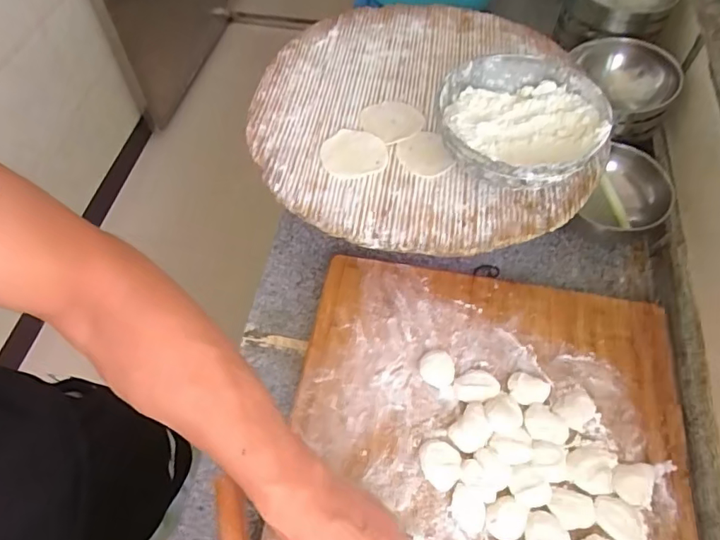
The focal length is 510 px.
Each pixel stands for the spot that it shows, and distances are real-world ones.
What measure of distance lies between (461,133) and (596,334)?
26.9 cm

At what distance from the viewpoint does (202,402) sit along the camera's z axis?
1.150ft

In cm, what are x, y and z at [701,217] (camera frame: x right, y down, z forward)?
(40.6, -6.3, 61.1)

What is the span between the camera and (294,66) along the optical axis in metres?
0.663

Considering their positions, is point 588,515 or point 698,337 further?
point 698,337

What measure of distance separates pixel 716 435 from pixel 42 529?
0.621 meters

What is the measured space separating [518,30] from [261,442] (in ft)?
2.053

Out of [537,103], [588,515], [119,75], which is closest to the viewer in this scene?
[588,515]

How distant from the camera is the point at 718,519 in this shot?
460 millimetres

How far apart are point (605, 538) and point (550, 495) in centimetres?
5.7

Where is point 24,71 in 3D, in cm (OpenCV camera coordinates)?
(-90.4, -53.4, 133.9)

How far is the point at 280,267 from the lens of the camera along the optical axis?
2.119 ft

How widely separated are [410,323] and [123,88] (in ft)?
4.598

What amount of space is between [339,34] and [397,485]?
56.6 centimetres

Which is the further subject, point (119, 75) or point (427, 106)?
point (119, 75)

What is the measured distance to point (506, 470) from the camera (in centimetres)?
49.0

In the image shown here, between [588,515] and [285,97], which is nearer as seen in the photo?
[588,515]

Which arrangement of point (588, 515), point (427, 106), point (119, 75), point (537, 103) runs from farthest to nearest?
point (119, 75)
point (427, 106)
point (537, 103)
point (588, 515)

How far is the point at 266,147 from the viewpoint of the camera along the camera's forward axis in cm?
59.3

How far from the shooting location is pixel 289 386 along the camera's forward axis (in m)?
0.566

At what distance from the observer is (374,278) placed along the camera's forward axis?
0.607 meters

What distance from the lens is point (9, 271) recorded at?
28.4 cm

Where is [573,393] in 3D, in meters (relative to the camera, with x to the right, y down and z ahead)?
(0.221, 0.128, 0.533)
